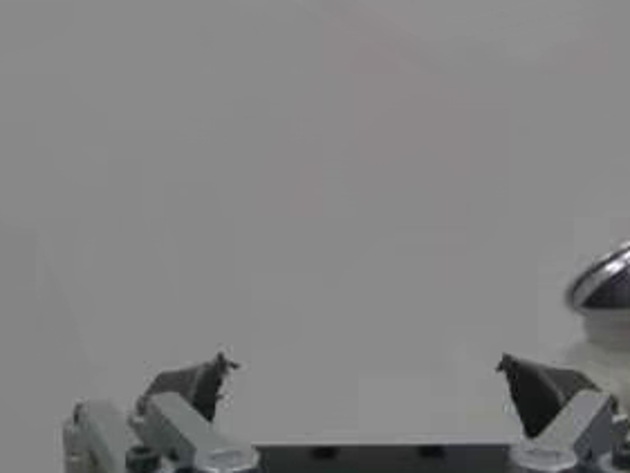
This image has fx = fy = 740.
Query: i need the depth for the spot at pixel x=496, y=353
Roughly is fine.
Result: The depth is 0.69 metres.
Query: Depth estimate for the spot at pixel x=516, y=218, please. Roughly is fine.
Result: 0.71 metres.
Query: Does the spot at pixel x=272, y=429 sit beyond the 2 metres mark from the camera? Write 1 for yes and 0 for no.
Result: 0
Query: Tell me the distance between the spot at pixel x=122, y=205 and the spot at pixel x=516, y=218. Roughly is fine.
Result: 0.37 metres or so.
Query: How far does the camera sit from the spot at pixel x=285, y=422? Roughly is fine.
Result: The camera is 0.67 metres from the spot at pixel x=285, y=422.
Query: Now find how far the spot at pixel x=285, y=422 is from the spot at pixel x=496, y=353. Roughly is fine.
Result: Roughly 0.21 metres.
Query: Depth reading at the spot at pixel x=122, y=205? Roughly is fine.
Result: I'd estimate 0.64 metres.
